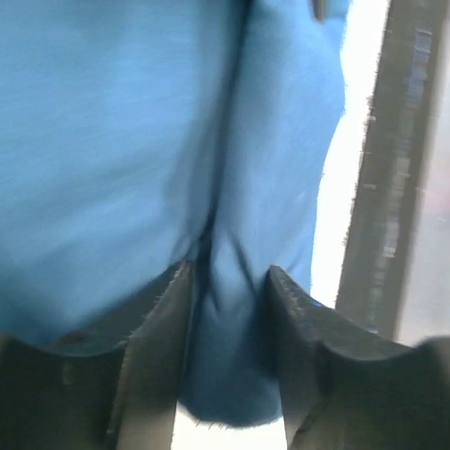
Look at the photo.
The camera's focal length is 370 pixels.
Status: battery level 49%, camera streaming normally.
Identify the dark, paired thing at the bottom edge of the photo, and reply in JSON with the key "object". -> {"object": "gripper fingers"}
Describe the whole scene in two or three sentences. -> A close-up, blurry view shows a blue, fabric-like material with a fold held between two dark gripper fingers at the bottom of the photo. A white surface is visible behind it, and a dark grey strip runs along the right side.
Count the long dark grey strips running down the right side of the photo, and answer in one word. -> One
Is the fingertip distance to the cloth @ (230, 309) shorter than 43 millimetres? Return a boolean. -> true
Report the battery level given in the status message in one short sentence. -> The battery level is 49%.
